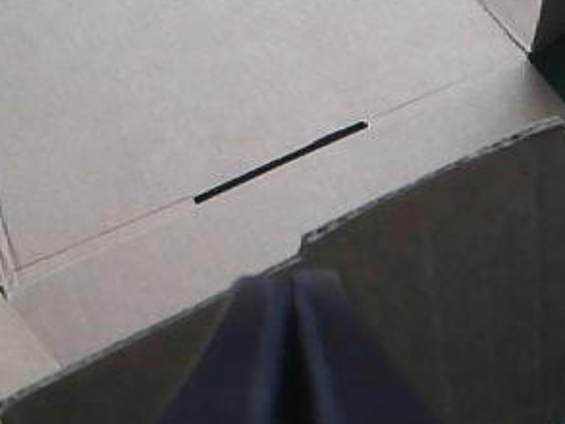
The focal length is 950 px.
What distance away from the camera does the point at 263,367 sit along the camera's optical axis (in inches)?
3.73

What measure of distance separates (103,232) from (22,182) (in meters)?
0.033

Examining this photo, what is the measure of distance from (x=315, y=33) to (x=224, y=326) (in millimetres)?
230

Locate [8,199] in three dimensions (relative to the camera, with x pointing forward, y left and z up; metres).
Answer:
(0.294, 0.084, 0.004)

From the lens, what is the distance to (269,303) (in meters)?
0.108

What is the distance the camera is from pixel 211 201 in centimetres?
29.1

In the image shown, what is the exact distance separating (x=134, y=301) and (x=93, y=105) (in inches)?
2.80

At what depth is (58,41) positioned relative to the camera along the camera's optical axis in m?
0.323

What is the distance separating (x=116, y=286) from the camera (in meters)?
0.280

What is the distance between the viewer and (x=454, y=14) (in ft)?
1.055

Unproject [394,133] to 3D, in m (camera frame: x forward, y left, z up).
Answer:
(0.300, -0.035, 0.025)

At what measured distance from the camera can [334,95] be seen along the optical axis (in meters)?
0.308

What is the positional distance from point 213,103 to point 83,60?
0.158ft

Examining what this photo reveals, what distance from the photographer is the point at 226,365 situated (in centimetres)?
9.5

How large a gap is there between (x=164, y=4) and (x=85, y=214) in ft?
0.278

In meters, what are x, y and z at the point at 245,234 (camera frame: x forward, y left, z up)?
(0.286, 0.011, -0.006)

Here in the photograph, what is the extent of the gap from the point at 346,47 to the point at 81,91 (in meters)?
0.089

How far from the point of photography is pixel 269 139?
0.301m
